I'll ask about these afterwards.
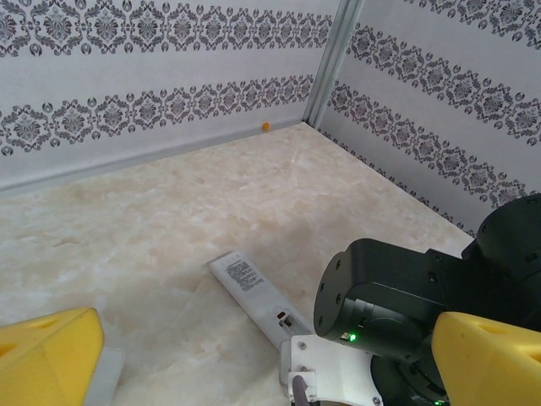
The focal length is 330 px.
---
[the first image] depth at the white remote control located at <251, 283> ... 41.2 cm
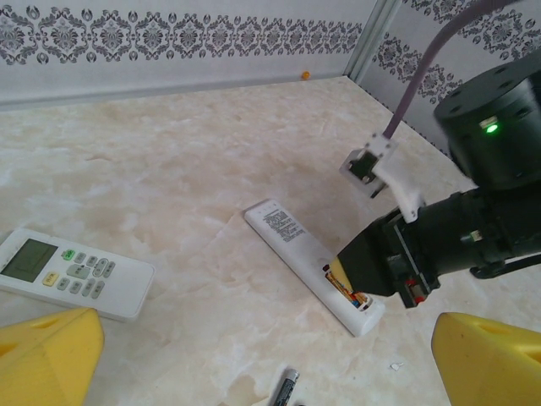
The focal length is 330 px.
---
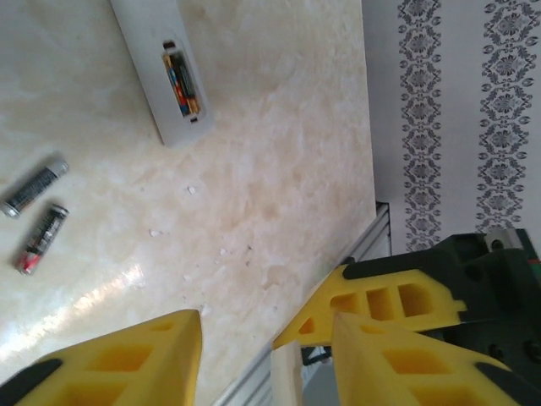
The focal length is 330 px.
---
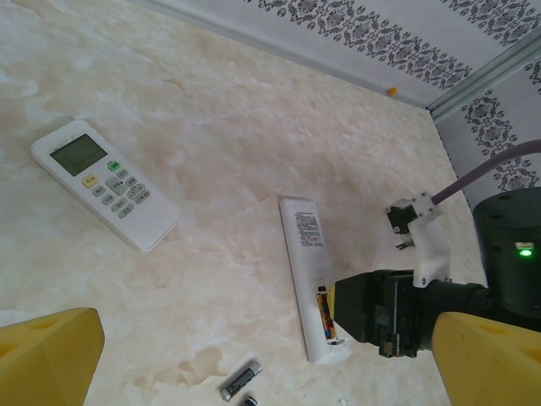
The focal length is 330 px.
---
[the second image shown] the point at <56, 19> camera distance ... 41.2 cm
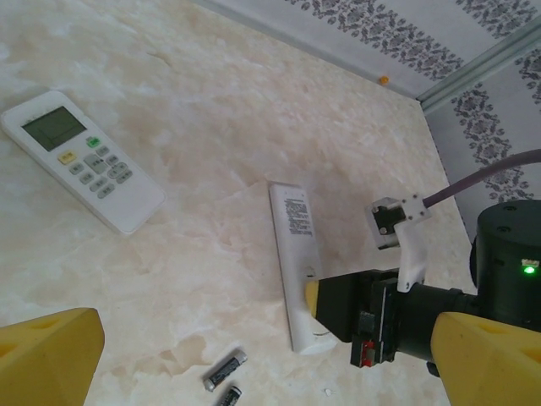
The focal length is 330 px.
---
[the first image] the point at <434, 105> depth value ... 67.3 cm
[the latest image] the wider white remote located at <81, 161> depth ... 26.8 cm
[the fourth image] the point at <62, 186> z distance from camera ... 28.5 cm
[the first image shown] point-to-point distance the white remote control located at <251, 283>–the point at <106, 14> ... 40.3 cm
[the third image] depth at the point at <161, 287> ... 27.4 cm
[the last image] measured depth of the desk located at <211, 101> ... 39.1 cm
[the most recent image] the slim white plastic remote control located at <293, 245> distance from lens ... 35.8 cm
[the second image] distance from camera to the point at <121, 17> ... 45.3 cm
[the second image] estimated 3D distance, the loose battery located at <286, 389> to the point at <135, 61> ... 49.1 cm
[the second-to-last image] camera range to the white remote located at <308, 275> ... 36.3 cm
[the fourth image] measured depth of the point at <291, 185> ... 42.9 cm
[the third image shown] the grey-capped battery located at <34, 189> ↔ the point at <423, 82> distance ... 63.1 cm
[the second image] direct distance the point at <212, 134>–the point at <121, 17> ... 20.0 cm
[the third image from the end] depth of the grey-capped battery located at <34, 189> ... 19.0 cm
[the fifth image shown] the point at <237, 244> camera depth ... 34.2 cm
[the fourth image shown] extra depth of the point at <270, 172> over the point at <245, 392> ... 12.4 cm
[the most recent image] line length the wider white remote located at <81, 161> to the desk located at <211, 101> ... 17.4 cm
